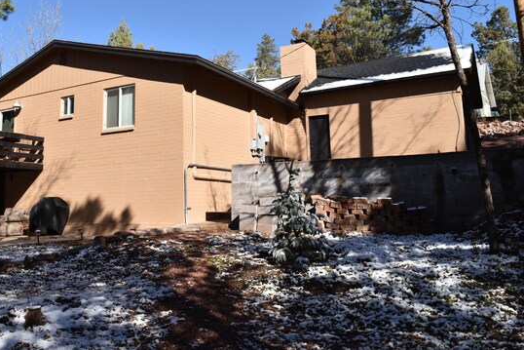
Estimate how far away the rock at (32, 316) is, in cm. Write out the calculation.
Edge pixels: (33, 306), (32, 327)
Physical span ≈ 20.7 cm
Apparent span = sqrt((33 - 32)^2 + (327 - 306)^2) = 21 px
Focal length ≈ 450 px
Distance = focal length * physical span / apparent span = 450 * 20.7 / 21 = 443.6 cm
